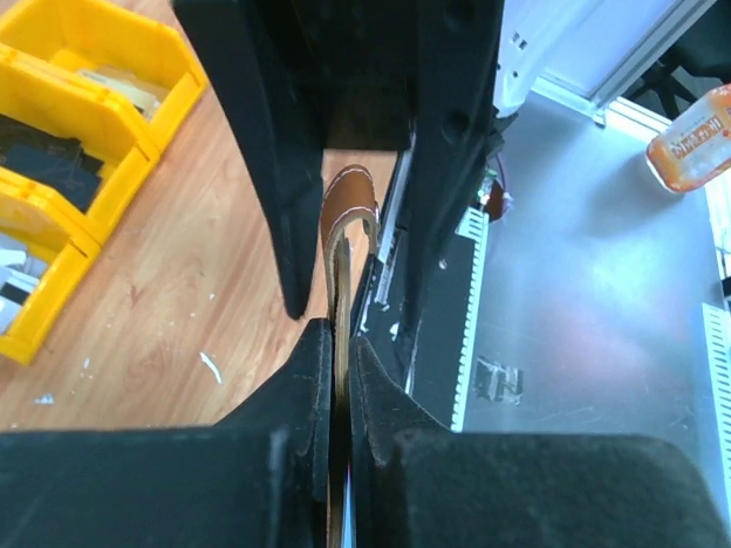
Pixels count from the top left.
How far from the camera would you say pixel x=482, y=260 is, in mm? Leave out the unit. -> 624
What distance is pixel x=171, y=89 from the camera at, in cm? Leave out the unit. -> 58.0
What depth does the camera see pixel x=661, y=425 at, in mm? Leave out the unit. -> 601
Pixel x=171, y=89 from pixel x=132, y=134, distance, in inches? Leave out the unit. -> 5.0
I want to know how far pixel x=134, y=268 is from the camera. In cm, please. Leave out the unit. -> 48.1
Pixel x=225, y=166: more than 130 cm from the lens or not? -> No
